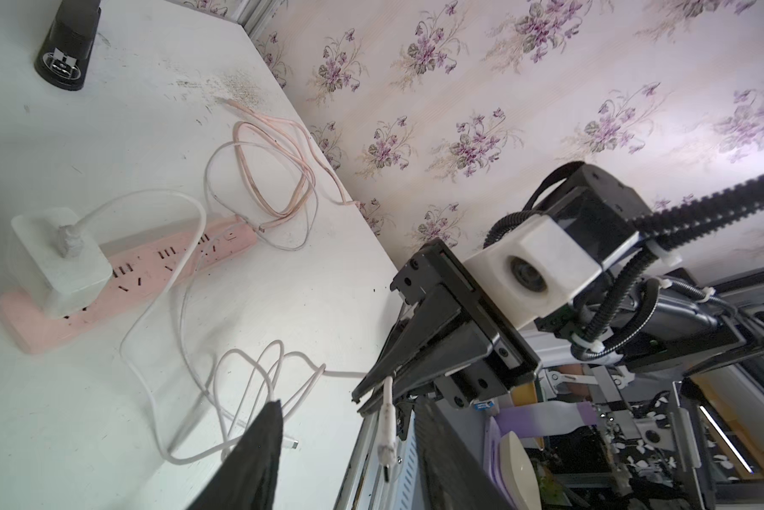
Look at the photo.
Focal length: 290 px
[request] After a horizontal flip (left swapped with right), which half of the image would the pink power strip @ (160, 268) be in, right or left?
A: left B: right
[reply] B
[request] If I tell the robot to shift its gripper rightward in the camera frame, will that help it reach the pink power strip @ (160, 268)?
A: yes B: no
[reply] B
